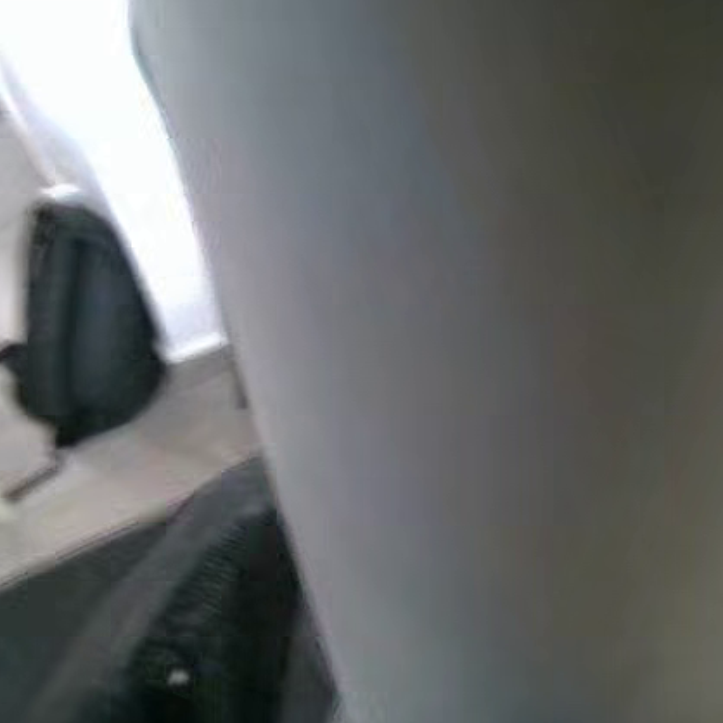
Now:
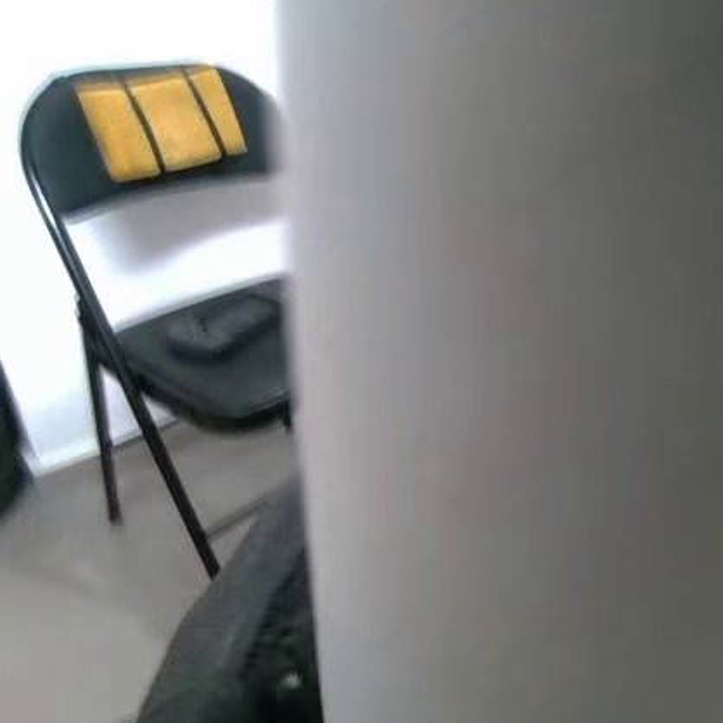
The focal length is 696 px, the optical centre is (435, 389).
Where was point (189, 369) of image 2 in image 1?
hidden
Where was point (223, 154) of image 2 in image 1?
hidden
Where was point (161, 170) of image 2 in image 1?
hidden
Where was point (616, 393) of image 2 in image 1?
out of view
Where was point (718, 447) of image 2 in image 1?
out of view
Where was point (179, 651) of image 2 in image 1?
on the gripper
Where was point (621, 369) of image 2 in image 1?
out of view
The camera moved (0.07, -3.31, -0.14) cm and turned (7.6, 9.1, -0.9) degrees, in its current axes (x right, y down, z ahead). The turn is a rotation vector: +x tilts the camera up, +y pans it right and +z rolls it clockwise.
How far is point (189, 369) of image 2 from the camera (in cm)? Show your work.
Same point in image 1: hidden, so can't triangulate
Estimated depth ≈ 87.0 cm
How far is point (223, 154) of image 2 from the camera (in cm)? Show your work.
Same point in image 1: hidden, so can't triangulate
Estimated depth ≈ 99.2 cm
